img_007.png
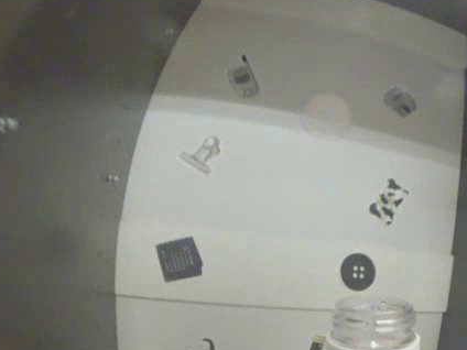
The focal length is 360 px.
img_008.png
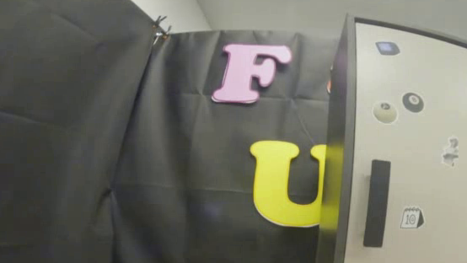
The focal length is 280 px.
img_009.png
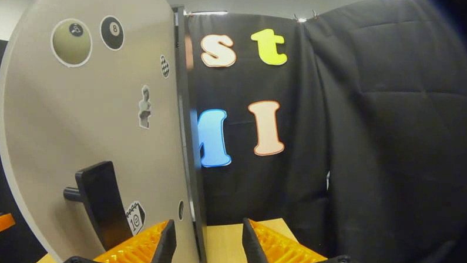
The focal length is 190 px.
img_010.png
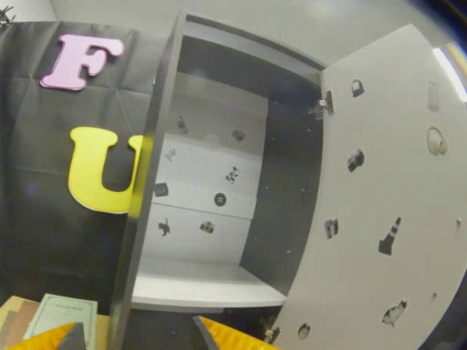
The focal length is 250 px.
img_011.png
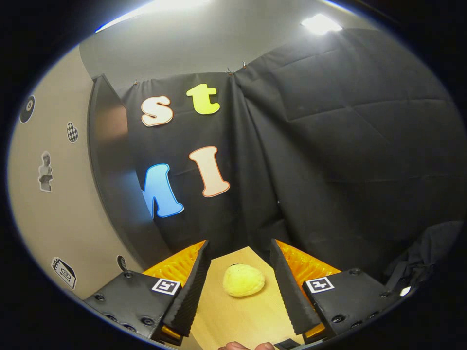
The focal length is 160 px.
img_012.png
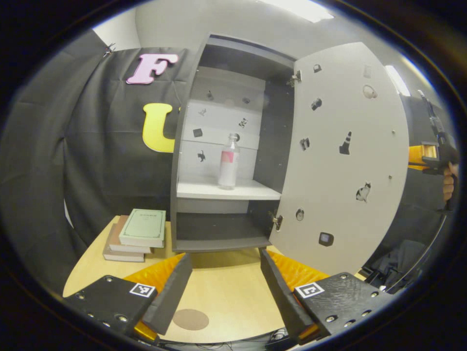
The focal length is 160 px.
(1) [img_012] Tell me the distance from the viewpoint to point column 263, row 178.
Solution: About 27.2 inches from the camera.
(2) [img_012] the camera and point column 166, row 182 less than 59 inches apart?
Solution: yes
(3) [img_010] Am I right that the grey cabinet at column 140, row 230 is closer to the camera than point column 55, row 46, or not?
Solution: yes
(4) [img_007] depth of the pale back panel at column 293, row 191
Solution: 13.8 inches from the camera.
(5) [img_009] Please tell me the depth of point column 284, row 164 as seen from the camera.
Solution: The camera is 12.7 inches from point column 284, row 164.
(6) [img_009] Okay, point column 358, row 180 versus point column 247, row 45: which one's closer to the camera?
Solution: Point column 358, row 180, it seems.
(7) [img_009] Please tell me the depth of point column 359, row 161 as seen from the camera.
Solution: It's about 9.8 inches away.
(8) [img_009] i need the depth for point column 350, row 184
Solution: That's 10.1 inches.
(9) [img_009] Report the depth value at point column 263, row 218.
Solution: The camera is 12.6 inches from point column 263, row 218.
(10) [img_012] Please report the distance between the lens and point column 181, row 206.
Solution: Approximately 27.8 inches.
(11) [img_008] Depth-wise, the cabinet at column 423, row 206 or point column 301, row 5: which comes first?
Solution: The cabinet at column 423, row 206 is nearer.
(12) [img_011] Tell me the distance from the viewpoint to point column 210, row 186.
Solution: Roughly 11.2 inches from the viewpoint.
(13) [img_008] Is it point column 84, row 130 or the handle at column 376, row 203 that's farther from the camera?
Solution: I think point column 84, row 130.
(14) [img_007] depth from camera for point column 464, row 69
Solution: It's roughly 16.0 inches from the lens.
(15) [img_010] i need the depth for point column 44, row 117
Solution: Depth: 26.4 inches.
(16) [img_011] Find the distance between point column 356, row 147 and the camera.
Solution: Roughly 6.8 inches from the viewpoint.
